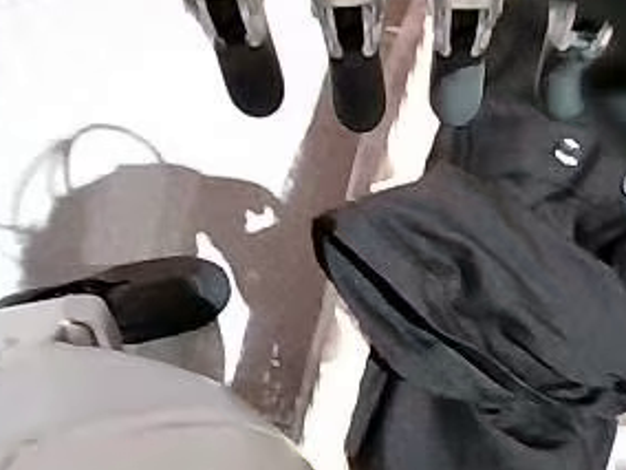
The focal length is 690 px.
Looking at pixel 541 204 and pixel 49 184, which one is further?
pixel 49 184

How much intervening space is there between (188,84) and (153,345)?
257 millimetres

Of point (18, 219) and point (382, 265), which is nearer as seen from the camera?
point (382, 265)

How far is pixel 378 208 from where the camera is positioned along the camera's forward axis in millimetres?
314

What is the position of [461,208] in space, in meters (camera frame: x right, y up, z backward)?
(0.069, 0.012, -0.315)

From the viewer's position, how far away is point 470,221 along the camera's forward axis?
12.34 inches

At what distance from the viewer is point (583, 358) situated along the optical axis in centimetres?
32.9

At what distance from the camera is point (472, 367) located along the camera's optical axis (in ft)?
1.09

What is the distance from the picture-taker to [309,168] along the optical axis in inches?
27.83

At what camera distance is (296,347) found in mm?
688

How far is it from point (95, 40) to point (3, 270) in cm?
23.0

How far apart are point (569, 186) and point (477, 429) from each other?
0.14m

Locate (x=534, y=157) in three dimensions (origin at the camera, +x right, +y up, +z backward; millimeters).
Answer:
(112, 39, -344)

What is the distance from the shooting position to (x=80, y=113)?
68.0 cm

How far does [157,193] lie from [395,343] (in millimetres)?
413

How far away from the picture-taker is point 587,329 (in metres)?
0.33

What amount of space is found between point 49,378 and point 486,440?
0.752 ft

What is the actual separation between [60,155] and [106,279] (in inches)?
5.18

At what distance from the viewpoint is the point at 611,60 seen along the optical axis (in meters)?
0.06

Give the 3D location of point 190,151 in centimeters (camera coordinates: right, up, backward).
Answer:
(-11.6, 8.0, -69.3)
